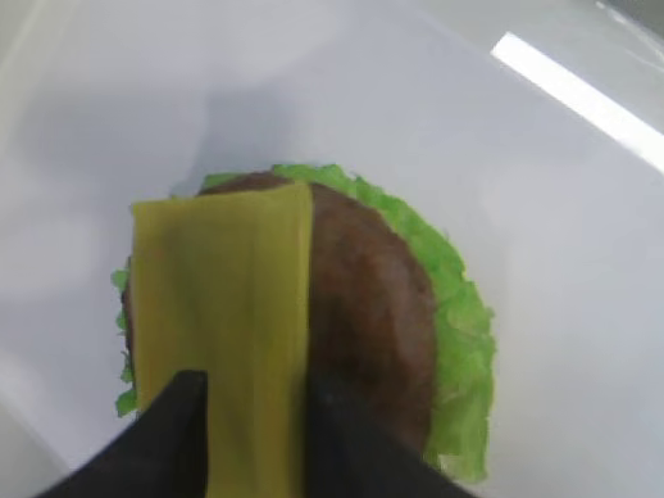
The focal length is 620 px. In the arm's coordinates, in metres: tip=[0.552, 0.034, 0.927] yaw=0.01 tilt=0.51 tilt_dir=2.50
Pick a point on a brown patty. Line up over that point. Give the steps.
Brown patty: at (369, 321)
Going straight down, the gripper lands at: (269, 407)
Offset right in the image: about 0.013 m
Offset up in the image: about 0.015 m
Image right, in the arm's axes = (cos(yaw), sin(yaw)) = (cos(0.01), sin(0.01)) = (1.000, 0.010)
Image up, in the arm's axes = (-sin(yaw), cos(yaw)) = (-0.010, 1.000)
Move = offset right * image right + offset up * image up = 0.013 * (1.000, 0.010) + 0.015 * (-0.010, 1.000) = (0.013, 0.015) m
New position = tip + move = (0.552, 0.034) + (0.013, 0.015) = (0.565, 0.049) m
Distance to move = sqrt(0.013^2 + 0.015^2) = 0.01985 m
Lined up already (within 0.02 m)? 0.01985 < 0.02, so yes
